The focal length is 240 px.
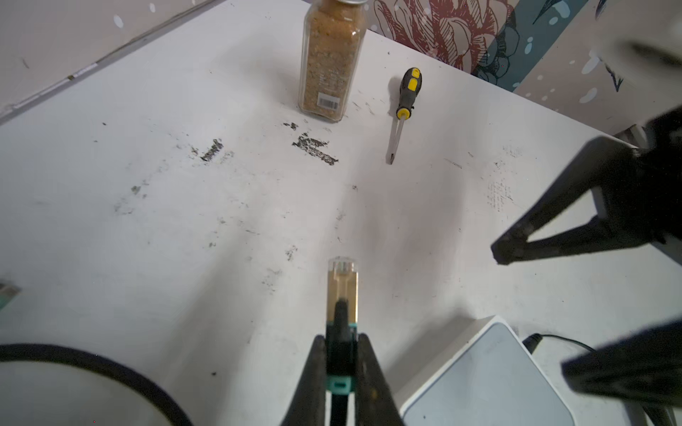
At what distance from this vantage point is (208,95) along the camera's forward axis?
0.247 m

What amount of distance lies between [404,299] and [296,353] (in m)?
0.086

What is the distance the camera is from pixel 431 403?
5.23 inches

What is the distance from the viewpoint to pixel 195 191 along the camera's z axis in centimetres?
19.1

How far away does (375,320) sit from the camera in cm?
17.0

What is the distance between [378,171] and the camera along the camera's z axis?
24.4cm

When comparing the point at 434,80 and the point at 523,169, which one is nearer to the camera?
the point at 523,169

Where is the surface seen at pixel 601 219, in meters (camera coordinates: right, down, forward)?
(0.153, 0.006, 0.140)

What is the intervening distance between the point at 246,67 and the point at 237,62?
0.53 inches

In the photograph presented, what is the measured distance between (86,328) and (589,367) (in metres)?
0.243

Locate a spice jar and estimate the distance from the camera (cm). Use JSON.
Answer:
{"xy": [332, 62], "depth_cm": 21.3}

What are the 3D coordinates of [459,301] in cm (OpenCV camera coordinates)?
(9.6, 7.0, 19.1)

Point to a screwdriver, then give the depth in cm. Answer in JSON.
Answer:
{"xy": [404, 103], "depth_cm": 28.8}

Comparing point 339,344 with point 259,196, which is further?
point 259,196

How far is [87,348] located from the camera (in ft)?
0.430

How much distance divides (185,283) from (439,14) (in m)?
0.522

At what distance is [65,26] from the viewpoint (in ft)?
0.760

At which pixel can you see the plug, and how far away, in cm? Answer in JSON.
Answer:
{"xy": [342, 284], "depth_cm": 8.9}

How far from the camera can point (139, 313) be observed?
0.144 meters

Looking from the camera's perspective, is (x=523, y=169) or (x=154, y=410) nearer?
(x=154, y=410)
